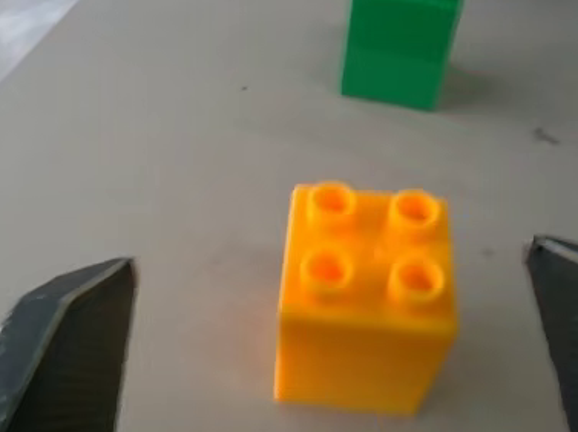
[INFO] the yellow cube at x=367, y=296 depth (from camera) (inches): 4.2
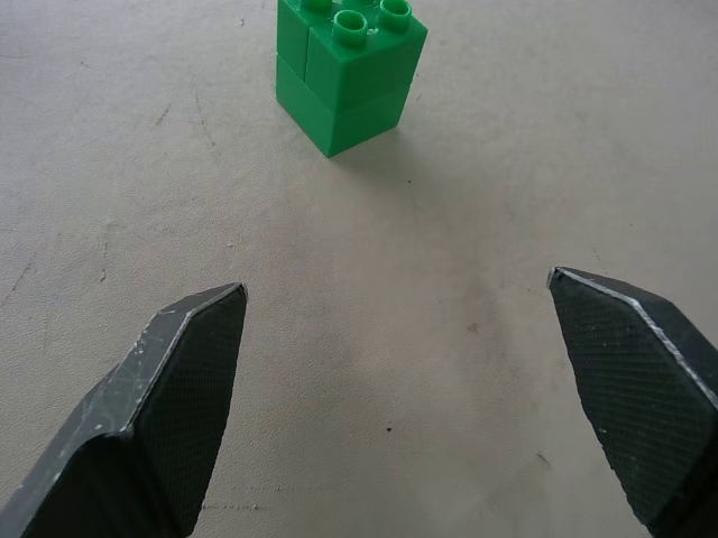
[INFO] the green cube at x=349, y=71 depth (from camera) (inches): 5.1
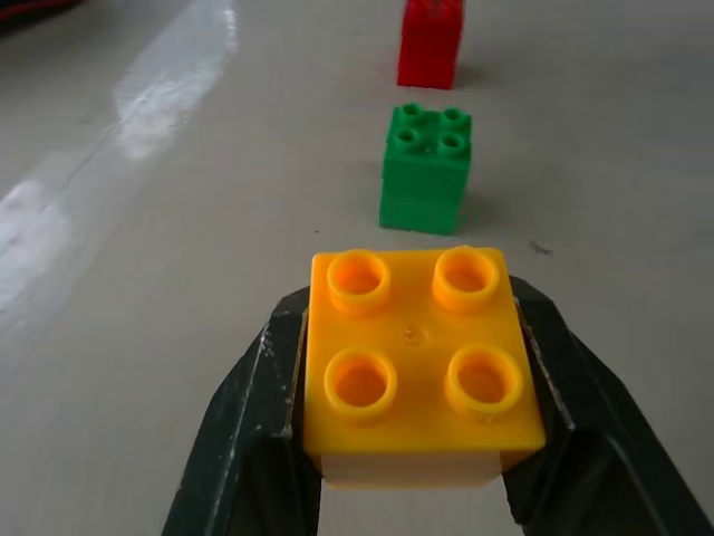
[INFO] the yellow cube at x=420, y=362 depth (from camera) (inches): 2.7
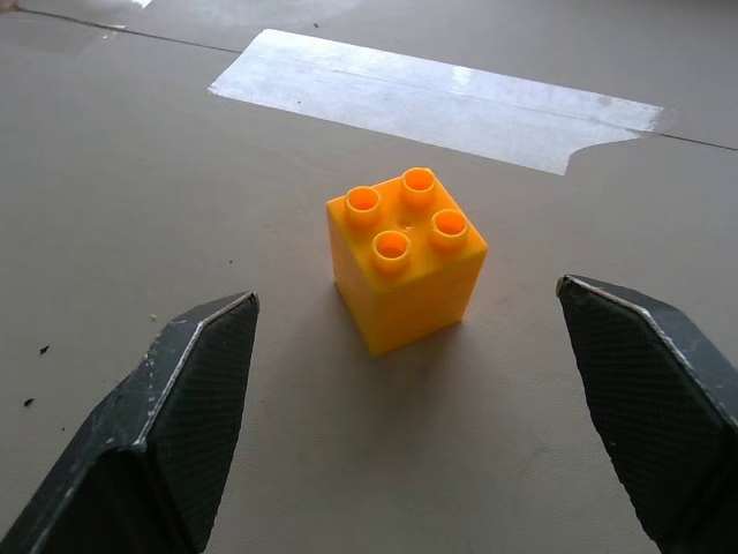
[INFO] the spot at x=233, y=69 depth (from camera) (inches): 9.5
